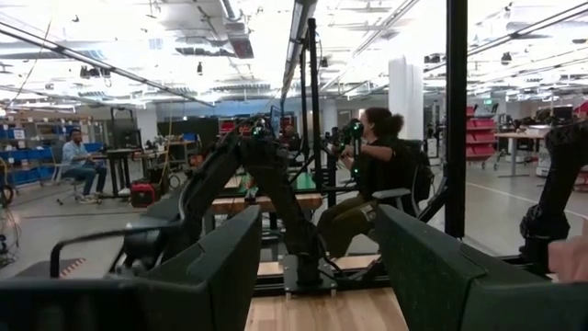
point x=433, y=94 observed depth:
503.2 cm.
point x=449, y=231 observed depth:
72.4 cm.
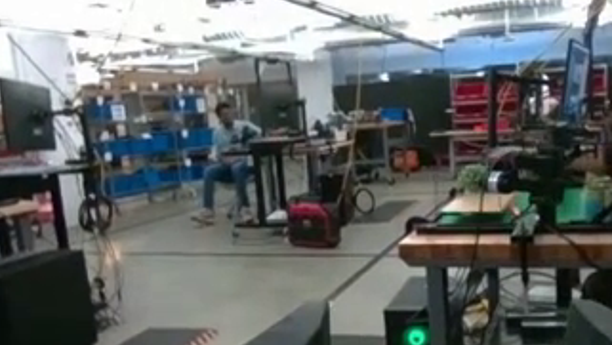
point x=326, y=92 observed depth:
587.6 cm.
point x=168, y=168 observed depth:
601.9 cm.
